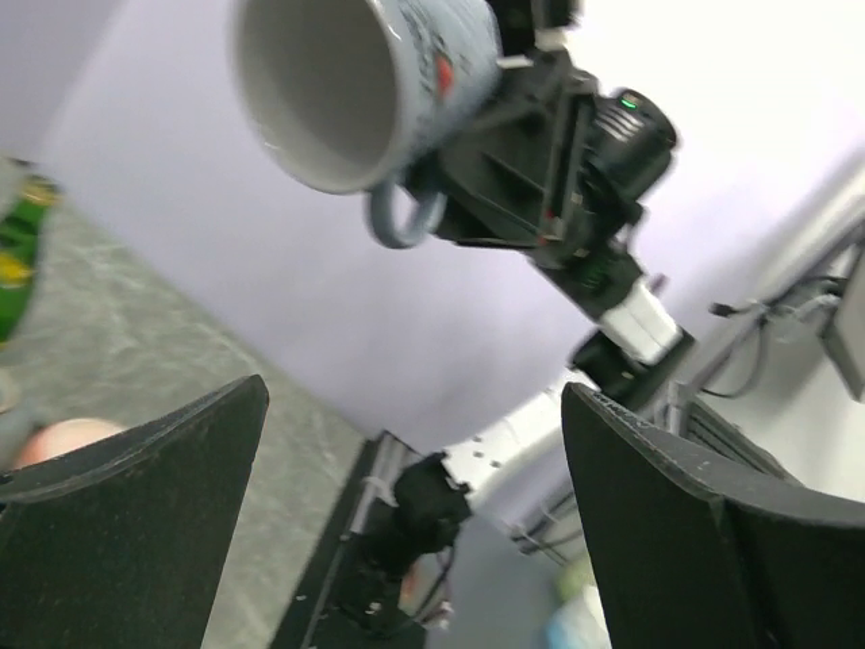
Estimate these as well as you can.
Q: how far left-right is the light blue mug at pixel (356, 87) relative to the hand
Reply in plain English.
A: Measured left/right from the fingertips, the light blue mug at pixel (356, 87) sits 2.0cm to the left.
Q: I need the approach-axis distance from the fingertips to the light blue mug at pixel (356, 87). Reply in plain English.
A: Projected onto the approach axis, the distance from the fingertips to the light blue mug at pixel (356, 87) comes to 9.0cm.
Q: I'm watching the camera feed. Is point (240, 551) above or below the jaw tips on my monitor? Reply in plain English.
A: In the photo, point (240, 551) is below the jaw tips.
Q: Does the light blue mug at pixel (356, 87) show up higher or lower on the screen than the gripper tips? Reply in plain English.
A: In the image, the light blue mug at pixel (356, 87) appears higher than the gripper tips.
